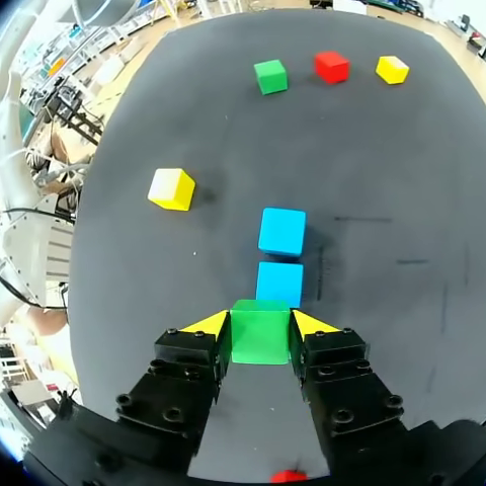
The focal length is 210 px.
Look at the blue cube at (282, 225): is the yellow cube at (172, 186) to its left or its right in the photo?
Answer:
Left.
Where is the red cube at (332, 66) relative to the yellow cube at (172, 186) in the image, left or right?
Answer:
Right.
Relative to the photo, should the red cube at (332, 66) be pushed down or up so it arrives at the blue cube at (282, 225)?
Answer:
Down.
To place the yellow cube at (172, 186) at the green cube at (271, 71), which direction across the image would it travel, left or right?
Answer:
Right.
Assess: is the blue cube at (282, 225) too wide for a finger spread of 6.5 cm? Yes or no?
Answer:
No.
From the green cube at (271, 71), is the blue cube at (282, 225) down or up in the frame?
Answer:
Down.
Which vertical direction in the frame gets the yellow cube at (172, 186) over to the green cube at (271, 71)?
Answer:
Up.
